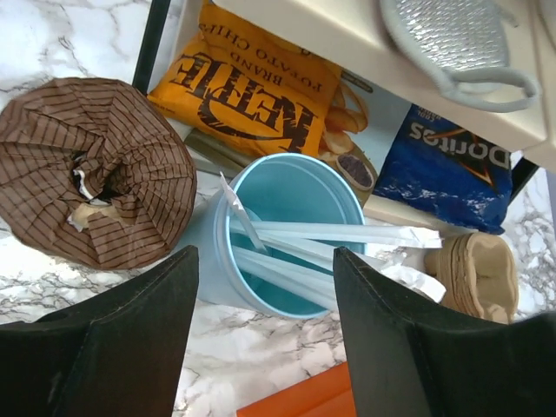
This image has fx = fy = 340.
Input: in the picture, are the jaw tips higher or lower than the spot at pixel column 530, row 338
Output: higher
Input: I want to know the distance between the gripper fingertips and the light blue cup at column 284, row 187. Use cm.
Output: 12.7 cm
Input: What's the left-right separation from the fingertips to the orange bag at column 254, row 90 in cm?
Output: 1.8 cm left
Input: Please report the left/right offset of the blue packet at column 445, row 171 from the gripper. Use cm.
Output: 21.5 cm right
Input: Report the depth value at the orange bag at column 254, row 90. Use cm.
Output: 31.1 cm
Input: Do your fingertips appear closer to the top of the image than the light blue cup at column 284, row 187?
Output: no
